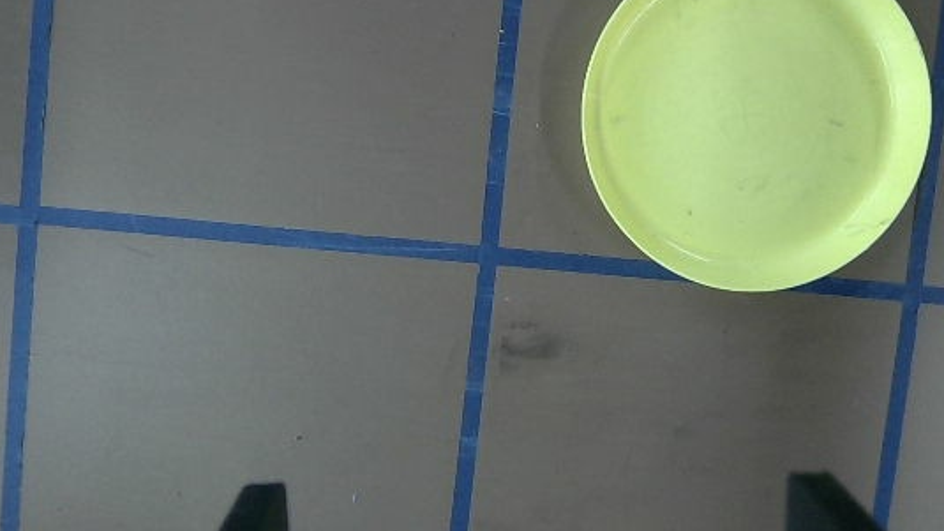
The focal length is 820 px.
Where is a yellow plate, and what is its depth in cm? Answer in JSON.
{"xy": [757, 104], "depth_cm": 43.9}
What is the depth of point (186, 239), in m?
0.435
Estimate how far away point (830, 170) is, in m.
0.442
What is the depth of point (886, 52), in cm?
43.2
